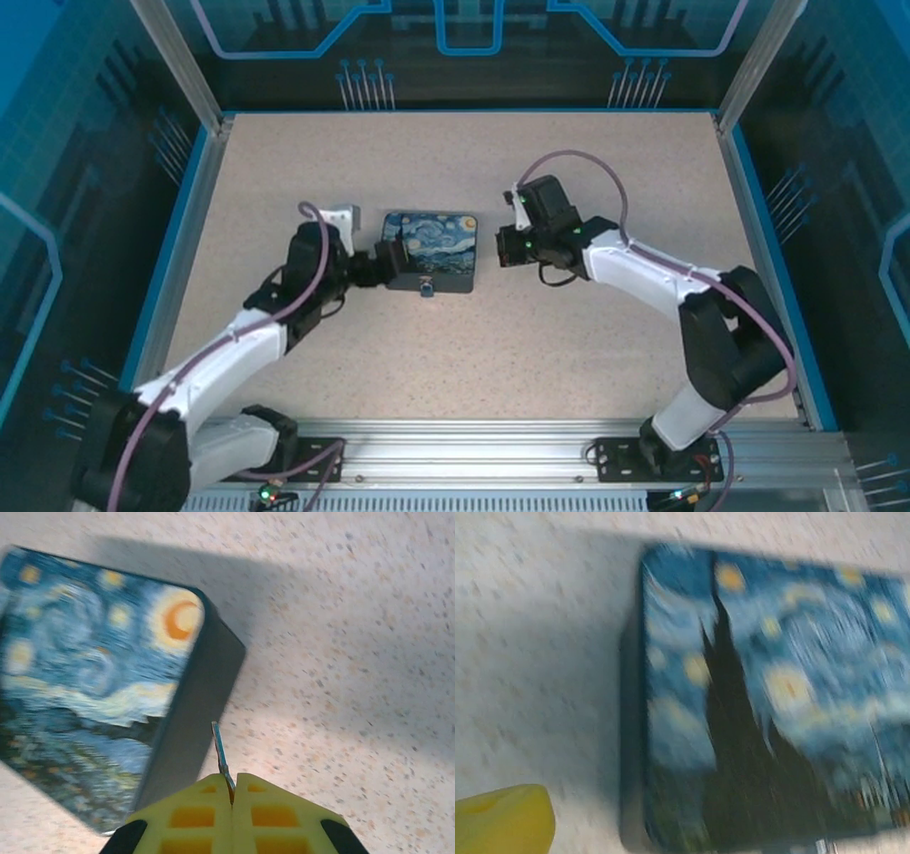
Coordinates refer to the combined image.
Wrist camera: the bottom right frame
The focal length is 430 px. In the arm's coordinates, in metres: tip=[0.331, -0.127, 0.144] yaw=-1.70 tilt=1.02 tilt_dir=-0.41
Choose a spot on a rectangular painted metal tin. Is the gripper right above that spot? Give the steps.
Rectangular painted metal tin: pixel (801, 716)
Going straight down, the gripper lands at: (676, 832)
Gap right in the image: about 0.047 m
Gap up in the image: about 0.046 m
Image right, in the arm's axes = (cos(yaw), sin(yaw)) = (cos(-1.70), sin(-1.70)) = (-0.129, -0.992)
Image up, in the arm's axes = (-sin(yaw), cos(yaw)) = (0.992, -0.129)
Move = gap right * image right + gap up * image up = 0.047 * (-0.129, -0.992) + 0.046 * (0.992, -0.129) = (0.040, -0.053) m
Target = tip + move = (0.331, -0.127) + (0.040, -0.053) = (0.371, -0.180) m
Length of the move = sqrt(0.040^2 + (-0.053)^2) = 0.066 m
Lined up (within 0.02 m)? 0.066 >= 0.02, so no
